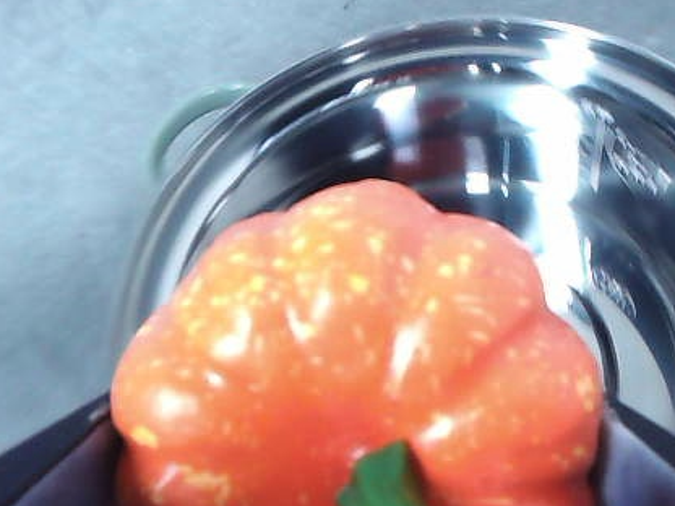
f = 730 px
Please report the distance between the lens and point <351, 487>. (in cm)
10.6 centimeters
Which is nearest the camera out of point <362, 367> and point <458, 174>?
point <362, 367>
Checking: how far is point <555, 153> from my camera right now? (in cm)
31.1 centimeters
